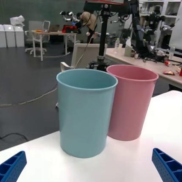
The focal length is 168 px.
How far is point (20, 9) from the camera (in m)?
5.916
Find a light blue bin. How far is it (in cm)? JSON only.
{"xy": [85, 115], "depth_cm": 41.6}
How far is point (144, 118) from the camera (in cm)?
57.1
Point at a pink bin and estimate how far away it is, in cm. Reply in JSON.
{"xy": [131, 102], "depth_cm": 50.0}
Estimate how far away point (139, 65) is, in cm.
196.2
